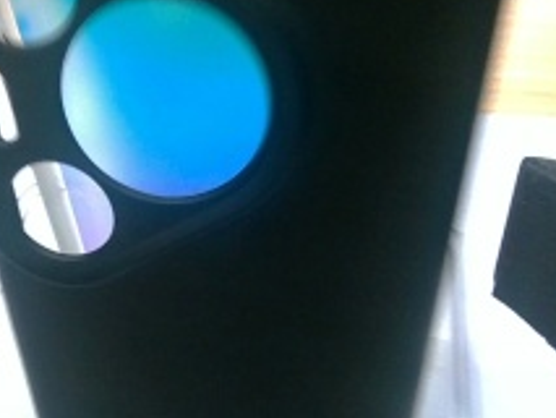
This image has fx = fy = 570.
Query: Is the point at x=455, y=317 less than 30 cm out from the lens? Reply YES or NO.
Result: YES.
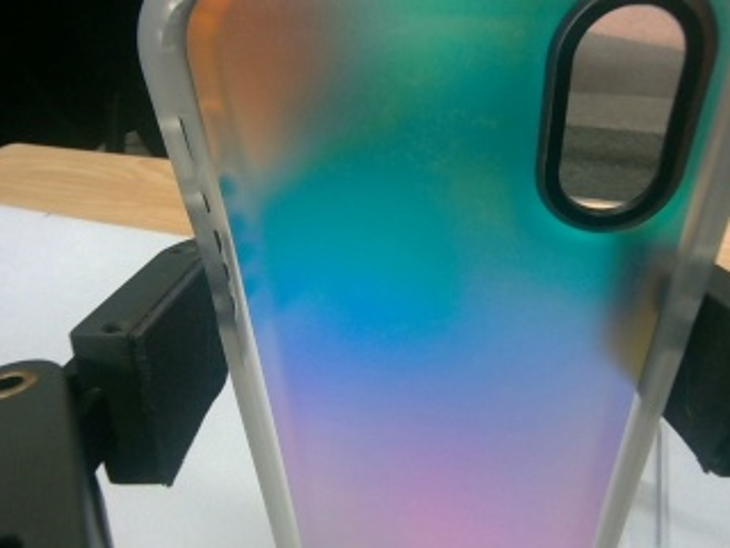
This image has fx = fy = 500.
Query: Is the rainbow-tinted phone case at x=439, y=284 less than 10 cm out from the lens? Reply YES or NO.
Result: YES.
